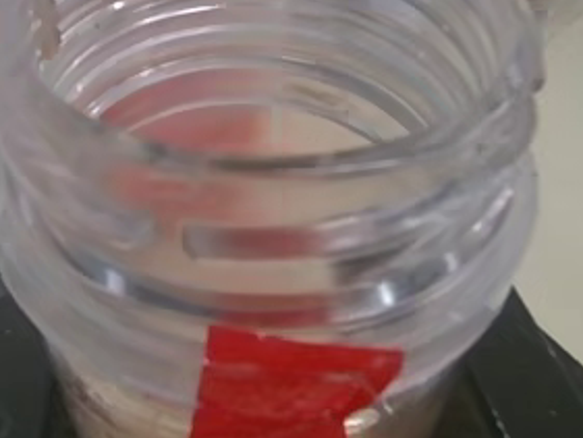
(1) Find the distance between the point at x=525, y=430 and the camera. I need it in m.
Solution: About 0.064 m
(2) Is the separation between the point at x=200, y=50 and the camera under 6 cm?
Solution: No
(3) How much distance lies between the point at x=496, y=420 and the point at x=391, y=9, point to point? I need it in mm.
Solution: About 34 mm
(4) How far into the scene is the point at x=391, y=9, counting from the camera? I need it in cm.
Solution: About 7.2 cm
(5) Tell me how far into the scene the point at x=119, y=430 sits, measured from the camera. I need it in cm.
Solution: About 6.3 cm
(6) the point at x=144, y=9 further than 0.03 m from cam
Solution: Yes
